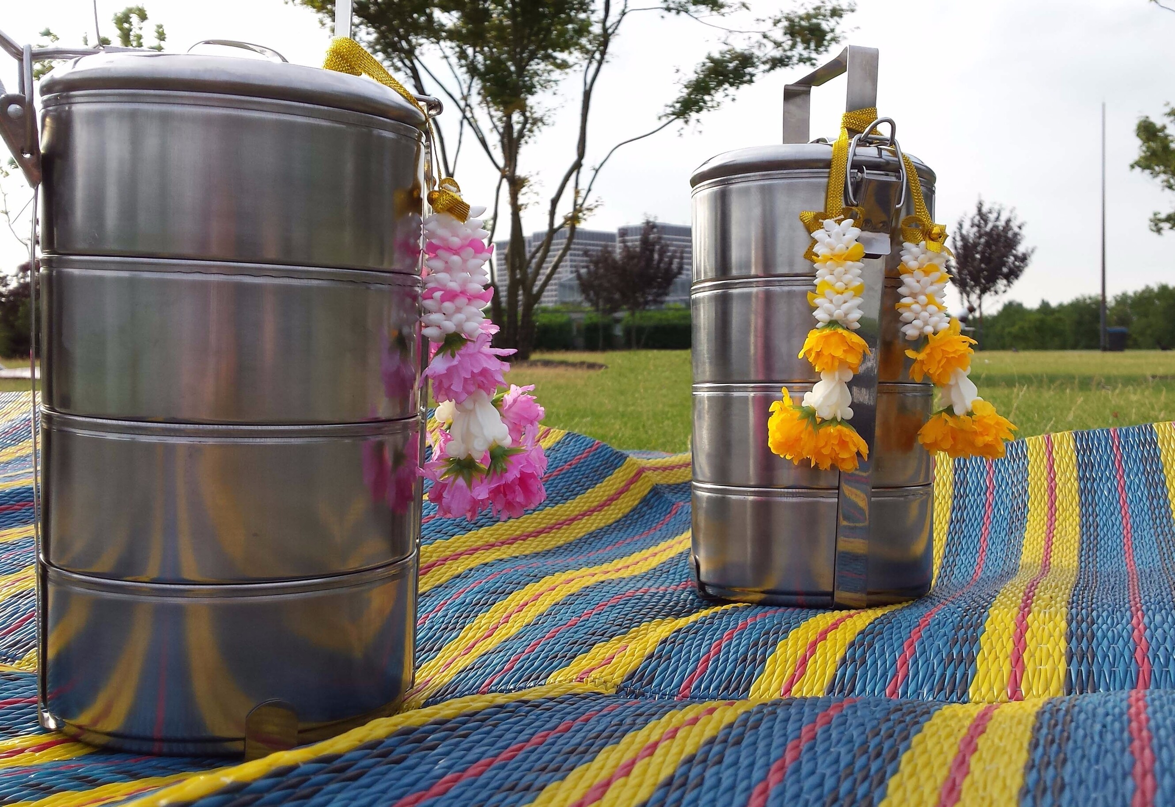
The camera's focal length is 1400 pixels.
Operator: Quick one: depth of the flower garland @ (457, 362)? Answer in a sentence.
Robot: From where the picture was taken, the flower garland @ (457, 362) is about 0.596 m away.
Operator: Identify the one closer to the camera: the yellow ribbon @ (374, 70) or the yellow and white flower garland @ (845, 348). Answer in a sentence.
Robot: Between the yellow and white flower garland @ (845, 348) and the yellow ribbon @ (374, 70), the nearer to the camera turns out to be the yellow ribbon.
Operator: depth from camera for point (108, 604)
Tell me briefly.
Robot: The z-distance from the camera to point (108, 604) is 0.563 m.
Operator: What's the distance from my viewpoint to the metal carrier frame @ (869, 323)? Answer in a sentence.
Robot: Seen from the camera, the metal carrier frame @ (869, 323) lies at a depth of 0.742 m.
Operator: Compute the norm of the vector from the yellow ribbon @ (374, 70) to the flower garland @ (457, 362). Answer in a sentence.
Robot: The actual distance between the yellow ribbon @ (374, 70) and the flower garland @ (457, 362) is close to 0.135 m.
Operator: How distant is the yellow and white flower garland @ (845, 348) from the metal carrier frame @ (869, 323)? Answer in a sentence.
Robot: The distance from the metal carrier frame @ (869, 323) to the yellow and white flower garland @ (845, 348) is 0.035 m.
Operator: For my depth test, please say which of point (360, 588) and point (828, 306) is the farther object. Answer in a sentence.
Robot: Of point (360, 588) and point (828, 306), the one farther from the camera is point (828, 306).
